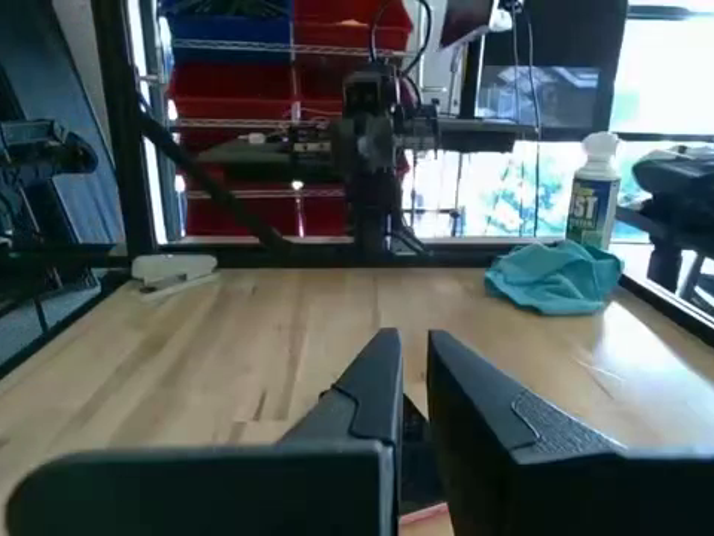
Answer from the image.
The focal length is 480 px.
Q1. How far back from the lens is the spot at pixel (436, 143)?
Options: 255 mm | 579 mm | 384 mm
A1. 579 mm

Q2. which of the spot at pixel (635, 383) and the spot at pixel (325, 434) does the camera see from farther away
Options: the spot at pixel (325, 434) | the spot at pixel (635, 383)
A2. the spot at pixel (635, 383)

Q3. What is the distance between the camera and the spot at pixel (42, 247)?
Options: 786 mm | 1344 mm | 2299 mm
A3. 786 mm

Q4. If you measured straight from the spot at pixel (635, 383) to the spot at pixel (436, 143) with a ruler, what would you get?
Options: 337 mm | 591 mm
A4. 337 mm

